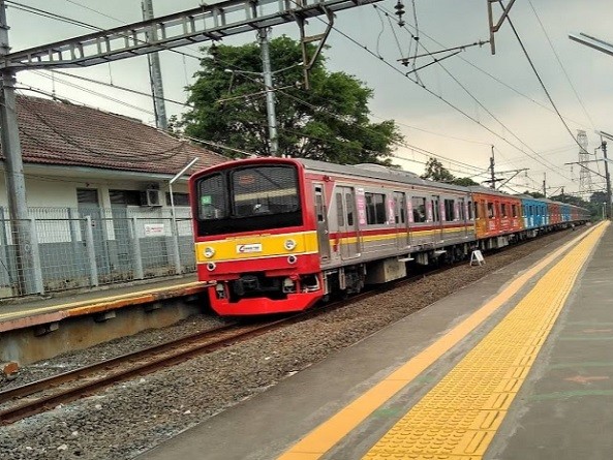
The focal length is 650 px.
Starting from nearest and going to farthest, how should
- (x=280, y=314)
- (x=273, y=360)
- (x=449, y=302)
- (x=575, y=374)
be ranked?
(x=575, y=374), (x=273, y=360), (x=449, y=302), (x=280, y=314)

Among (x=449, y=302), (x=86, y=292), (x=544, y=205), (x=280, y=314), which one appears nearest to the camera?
(x=449, y=302)

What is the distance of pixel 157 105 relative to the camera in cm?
3159

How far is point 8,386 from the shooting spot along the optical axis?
881 centimetres

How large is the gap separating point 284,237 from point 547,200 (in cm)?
4434

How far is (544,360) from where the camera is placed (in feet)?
19.1

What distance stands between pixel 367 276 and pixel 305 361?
7886 mm

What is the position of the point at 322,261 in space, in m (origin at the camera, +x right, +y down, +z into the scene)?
(0.28, 0.55, 11.64)

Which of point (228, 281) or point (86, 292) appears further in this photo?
point (86, 292)

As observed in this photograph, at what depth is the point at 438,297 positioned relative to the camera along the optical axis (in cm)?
1320

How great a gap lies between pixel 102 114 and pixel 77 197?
25.9 feet

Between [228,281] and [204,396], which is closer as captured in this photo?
[204,396]

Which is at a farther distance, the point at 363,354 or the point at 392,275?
the point at 392,275

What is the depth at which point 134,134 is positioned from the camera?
2551 centimetres

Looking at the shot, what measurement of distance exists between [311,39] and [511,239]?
83.5ft

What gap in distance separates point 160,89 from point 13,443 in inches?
1144

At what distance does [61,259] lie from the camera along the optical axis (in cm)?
1564

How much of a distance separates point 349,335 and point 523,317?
2.35 meters

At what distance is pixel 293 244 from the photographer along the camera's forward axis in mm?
11236

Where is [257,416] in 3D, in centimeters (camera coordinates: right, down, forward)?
(-37, 143, 503)

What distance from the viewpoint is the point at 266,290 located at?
11.7 metres

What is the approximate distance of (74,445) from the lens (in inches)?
208

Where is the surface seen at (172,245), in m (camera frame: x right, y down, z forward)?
(-3.96, 0.46, 19.39)
